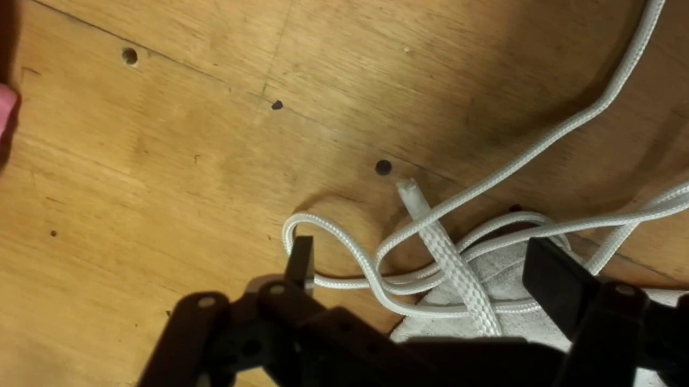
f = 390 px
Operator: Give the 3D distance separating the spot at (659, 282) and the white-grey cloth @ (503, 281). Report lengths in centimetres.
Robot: 9.0cm
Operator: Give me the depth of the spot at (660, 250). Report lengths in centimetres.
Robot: 22.3cm
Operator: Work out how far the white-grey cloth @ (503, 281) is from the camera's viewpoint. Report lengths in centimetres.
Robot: 22.8cm
